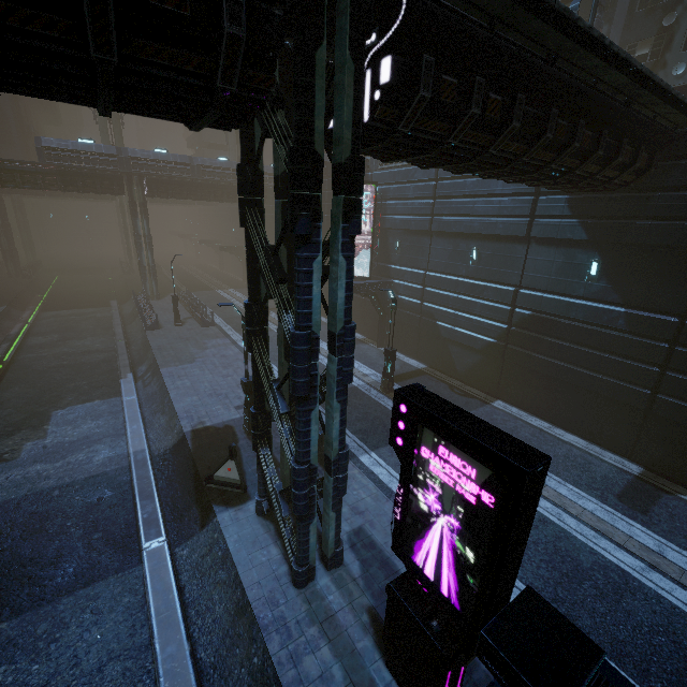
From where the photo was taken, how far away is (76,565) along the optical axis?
9992mm

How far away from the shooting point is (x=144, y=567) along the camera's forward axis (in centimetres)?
927

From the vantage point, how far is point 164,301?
3606 centimetres

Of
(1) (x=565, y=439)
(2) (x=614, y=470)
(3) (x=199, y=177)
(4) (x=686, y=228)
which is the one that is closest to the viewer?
(4) (x=686, y=228)

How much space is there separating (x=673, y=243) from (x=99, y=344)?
33888 mm

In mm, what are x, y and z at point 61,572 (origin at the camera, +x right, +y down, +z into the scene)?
(-8011, 6516, 9766)

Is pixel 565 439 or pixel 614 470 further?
pixel 565 439

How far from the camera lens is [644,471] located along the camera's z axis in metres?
13.3

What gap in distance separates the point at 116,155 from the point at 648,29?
132 ft

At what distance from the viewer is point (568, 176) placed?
10.2 metres

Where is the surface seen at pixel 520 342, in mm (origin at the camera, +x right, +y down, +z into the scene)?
(8635, -26, 16797)

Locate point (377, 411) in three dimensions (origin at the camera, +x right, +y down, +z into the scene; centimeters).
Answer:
(164, 331, 1670)

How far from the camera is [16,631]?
8367 mm

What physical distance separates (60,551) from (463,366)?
1901 centimetres

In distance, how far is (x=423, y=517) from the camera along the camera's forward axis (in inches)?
224

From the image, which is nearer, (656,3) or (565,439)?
(565,439)

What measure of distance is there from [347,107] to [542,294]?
13.6 m

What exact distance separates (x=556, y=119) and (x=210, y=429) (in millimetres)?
15414

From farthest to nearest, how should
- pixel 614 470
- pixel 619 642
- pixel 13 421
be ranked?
pixel 13 421 > pixel 614 470 > pixel 619 642

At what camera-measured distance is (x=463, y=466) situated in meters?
4.81

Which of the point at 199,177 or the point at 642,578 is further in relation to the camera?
the point at 199,177

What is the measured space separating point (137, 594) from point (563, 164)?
16554 millimetres

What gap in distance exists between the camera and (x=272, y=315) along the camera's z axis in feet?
107
